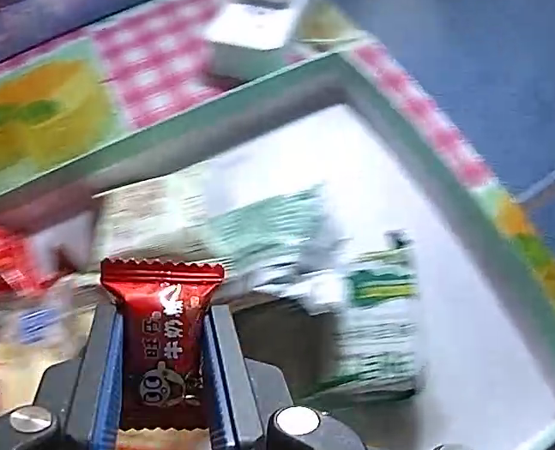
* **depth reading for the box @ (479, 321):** 24.3 centimetres.
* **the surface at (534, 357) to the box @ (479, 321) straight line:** 3.5 centimetres.
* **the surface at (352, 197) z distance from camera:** 28.1 centimetres.
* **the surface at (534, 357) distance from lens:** 23.1 centimetres.
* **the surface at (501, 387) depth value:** 22.6 centimetres.
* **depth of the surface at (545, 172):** 28.5 centimetres.
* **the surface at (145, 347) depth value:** 11.4 centimetres.
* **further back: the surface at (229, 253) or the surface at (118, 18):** The surface at (118, 18).
